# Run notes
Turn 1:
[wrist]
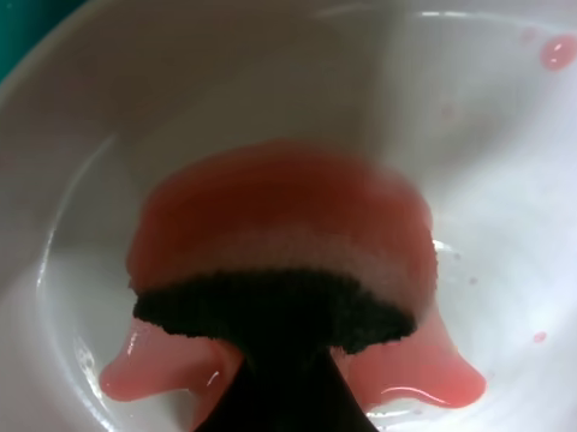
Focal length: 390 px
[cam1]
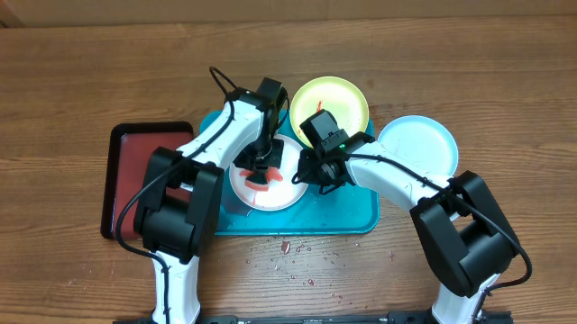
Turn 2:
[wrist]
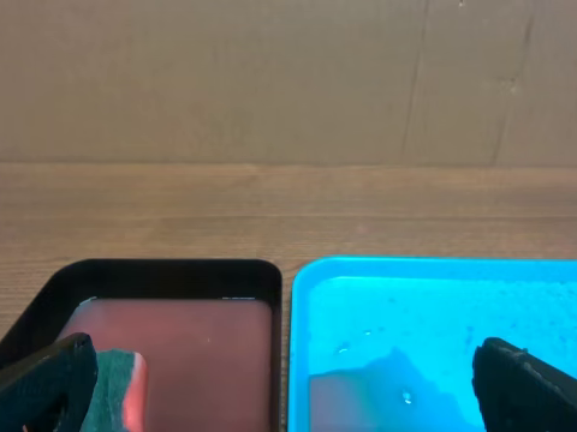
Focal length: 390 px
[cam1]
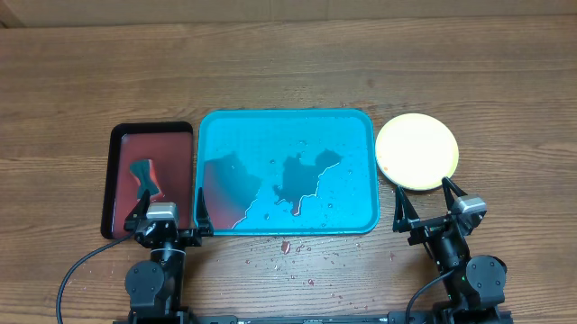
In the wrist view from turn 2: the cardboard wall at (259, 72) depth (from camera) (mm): 563
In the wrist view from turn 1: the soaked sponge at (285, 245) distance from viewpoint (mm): 77
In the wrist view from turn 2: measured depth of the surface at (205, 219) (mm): 474
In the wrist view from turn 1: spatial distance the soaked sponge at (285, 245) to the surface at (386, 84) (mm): 35
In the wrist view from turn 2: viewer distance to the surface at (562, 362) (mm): 284
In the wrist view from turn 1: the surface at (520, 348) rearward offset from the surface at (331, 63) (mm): 31
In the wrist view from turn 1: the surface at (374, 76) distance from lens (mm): 68
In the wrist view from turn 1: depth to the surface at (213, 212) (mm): 77
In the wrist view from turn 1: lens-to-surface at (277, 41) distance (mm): 64
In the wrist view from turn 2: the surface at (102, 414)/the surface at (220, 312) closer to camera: surface at (102, 414)
